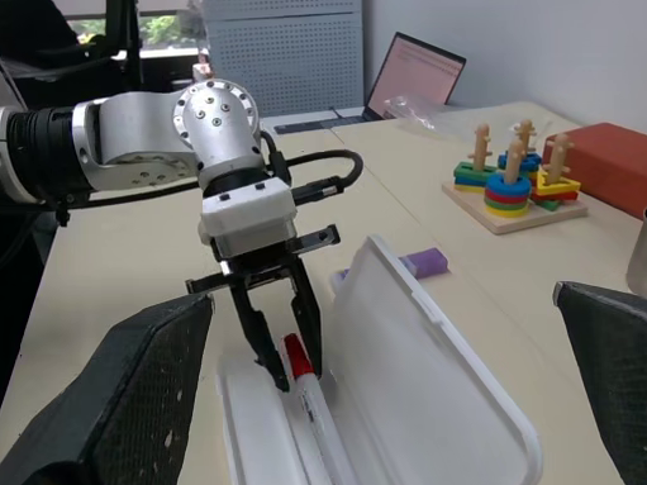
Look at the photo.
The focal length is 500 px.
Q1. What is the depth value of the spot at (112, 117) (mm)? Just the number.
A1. 333

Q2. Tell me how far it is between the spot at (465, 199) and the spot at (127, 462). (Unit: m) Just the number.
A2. 0.565

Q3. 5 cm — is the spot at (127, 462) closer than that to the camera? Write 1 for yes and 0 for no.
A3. 0

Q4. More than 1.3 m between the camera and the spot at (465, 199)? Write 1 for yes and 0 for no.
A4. 0

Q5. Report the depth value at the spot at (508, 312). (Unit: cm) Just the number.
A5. 42.4

